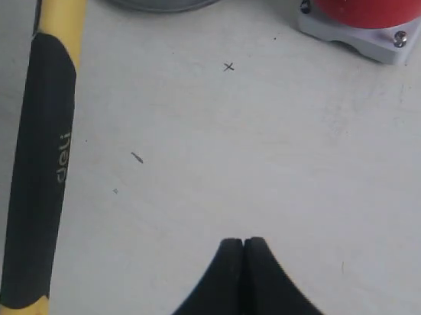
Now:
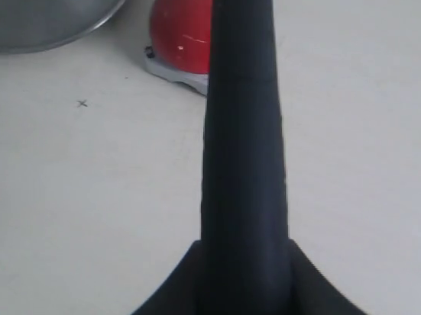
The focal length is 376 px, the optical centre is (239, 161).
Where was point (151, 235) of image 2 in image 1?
[295, 213]
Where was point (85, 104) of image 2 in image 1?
[232, 68]
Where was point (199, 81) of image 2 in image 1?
[362, 38]
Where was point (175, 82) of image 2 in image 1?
[331, 42]
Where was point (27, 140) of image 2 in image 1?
[174, 105]
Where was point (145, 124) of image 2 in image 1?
[293, 90]
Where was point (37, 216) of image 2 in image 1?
[182, 181]
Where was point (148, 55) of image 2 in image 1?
[303, 10]
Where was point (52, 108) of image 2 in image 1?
[198, 72]
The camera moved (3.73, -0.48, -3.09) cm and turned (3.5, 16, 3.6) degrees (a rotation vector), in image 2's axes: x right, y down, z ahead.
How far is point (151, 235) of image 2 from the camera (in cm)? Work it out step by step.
Same point in image 1: (295, 213)
Lens distortion: small
With the camera's turn undone = (295, 213) rotated by (-3.5, -16, -3.6) degrees = (193, 236)
Parallax in x = 193 − 151 = 42 px
Pixels from centre = 193 − 239 = -46 px
Depth = (focal length × move right − pixels from centre × move ahead) / parallax = (376 × 3.73 − (-46) × (-3.09)) / 42 = (1402.48 − 142.14) / 42 = 1260.34 / 42 = 30.0 cm
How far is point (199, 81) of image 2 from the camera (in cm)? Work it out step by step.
Same point in image 1: (362, 38)
Lens distortion: small
With the camera's turn undone = (362, 38) rotated by (-3.5, -16, -3.6) degrees = (245, 64)
Parallax in x = 245 − 199 = 46 px
Pixels from centre = 245 − 239 = 6 px
Depth = (focal length × move right − pixels from centre × move ahead) / parallax = (376 × 3.73 − 6 × (-3.09)) / 46 = (1402.48 − (-18.54)) / 46 = 1421.02 / 46 = 30.9 cm
